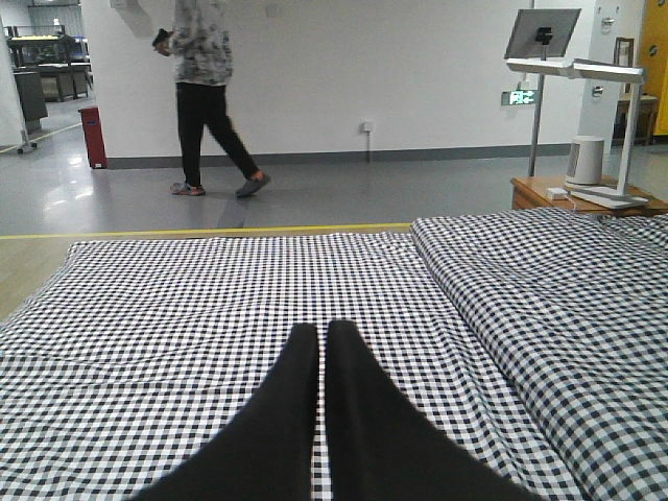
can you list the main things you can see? patterned cloth, a person walking, a screen on a stand, a green sign, a red bin-like object, dark gripper fingers
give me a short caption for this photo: someone walks past a surface covered in black and white fabric, seen from a gripper's camera.
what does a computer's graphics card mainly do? renders images for the display
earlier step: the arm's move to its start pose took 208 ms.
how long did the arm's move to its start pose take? it took 208 ms.
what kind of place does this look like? a big indoor room, like a lab or workshop
Figure out the depth difference between the point at column 290, row 52 and the closer bed at column 210, row 303
(Unit: inches) Leave out the unit. 130.3
